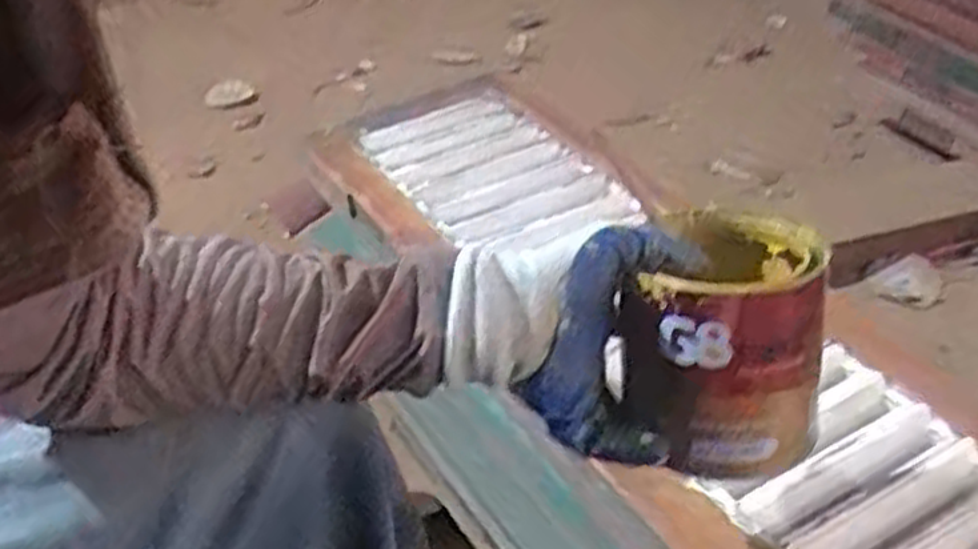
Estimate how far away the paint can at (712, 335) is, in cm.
55.8
